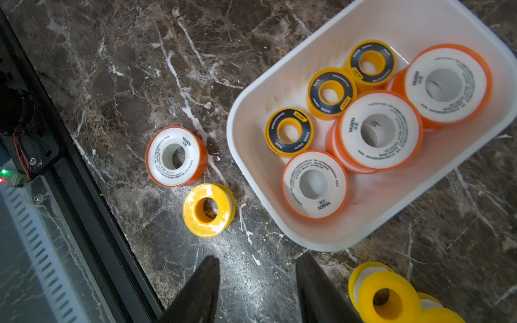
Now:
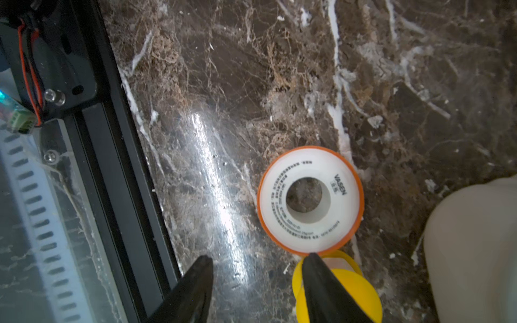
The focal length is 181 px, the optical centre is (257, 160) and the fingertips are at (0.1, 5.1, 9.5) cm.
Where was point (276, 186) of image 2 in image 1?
[155, 156]
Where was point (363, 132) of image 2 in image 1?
[204, 113]
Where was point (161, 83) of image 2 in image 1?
[94, 133]
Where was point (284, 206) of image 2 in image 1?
[163, 164]
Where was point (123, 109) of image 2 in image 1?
[77, 156]
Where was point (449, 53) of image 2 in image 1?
[230, 59]
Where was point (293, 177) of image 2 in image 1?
[163, 147]
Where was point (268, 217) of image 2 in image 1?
[156, 174]
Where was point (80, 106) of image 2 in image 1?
[51, 162]
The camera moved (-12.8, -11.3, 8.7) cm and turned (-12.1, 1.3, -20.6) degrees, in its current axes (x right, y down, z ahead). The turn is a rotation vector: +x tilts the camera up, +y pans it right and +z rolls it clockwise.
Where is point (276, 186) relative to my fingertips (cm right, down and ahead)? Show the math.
In image 1: (155, 156)
Lens distortion: small
Without the rotation = (155, 156) rotated by (12.1, -1.3, 20.6) degrees = (160, 78)
Parallax in x = 160 - 276 = -116 px
Pixels from centre = 160 - 257 = -97 px
Depth = (focal length * move right - pixels from centre * move ahead) / parallax = (181 * (-12.8) - (-97) * 8.7) / (-116) = (-2316.8 - (-843.9)) / (-116) = -1472.9 / (-116) = 12.7 cm
Right of the camera = (x - centre x) * depth / focal length = (276 - 257) * 12.7 / 181 = 1.3 cm
Down from the camera = (y - centre y) * depth / focal length = (186 - 160) * 12.7 / 181 = 1.8 cm
From the fingertips = (right, down, depth) - fingertips = (1.3, 1.8, 12.7) - (0.1, 5.1, 9.5) = (1.2, -3.3, 3.2) cm
Between the fingers? no
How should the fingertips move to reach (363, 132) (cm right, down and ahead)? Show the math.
In image 1: (204, 113)
Lens distortion: small
Without the rotation = (204, 113) rotated by (12.1, -1.3, 20.6) degrees = (224, 51)
Parallax in x = 224 - 363 = -139 px
Pixels from centre = 224 - 257 = -33 px
Depth = (focal length * move right - pixels from centre * move ahead) / parallax = (181 * (-12.8) - (-33) * 8.7) / (-139) = (-2316.8 - (-287.1)) / (-139) = -2029.7 / (-139) = 14.6 cm
Right of the camera: about 8.5 cm
Down from the camera: about -2.1 cm
From the fingertips = (right, down, depth) - fingertips = (8.5, -2.1, 14.6) - (0.1, 5.1, 9.5) = (8.4, -7.2, 5.1) cm
Between the fingers? no
